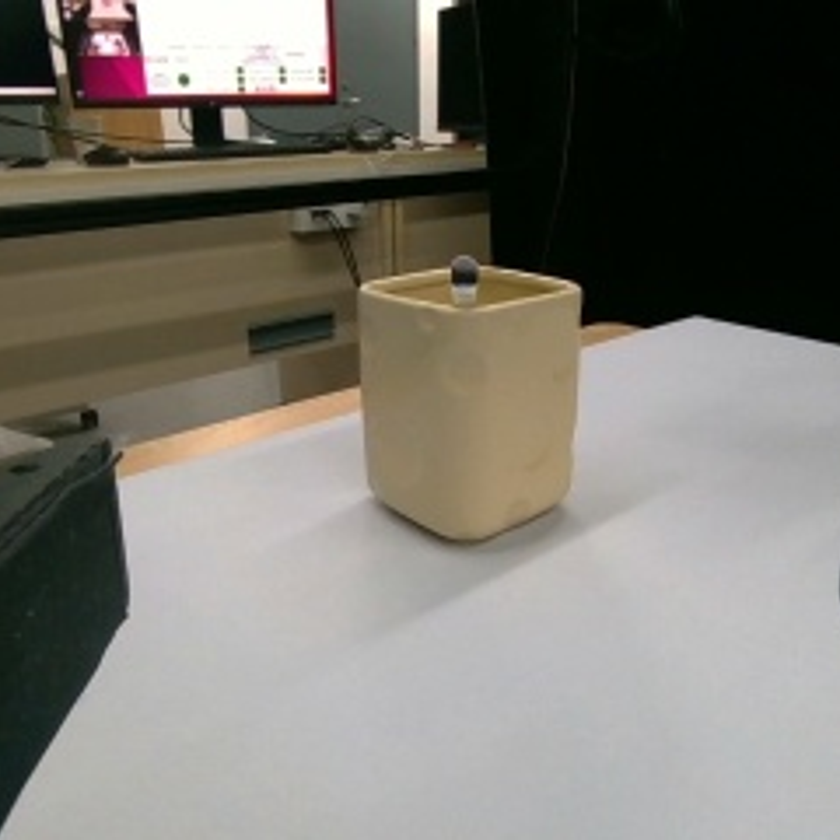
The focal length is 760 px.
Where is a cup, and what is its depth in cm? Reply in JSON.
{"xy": [470, 404], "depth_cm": 31.0}
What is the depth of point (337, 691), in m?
0.256
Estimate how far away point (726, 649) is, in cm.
26.9
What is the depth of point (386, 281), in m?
0.357
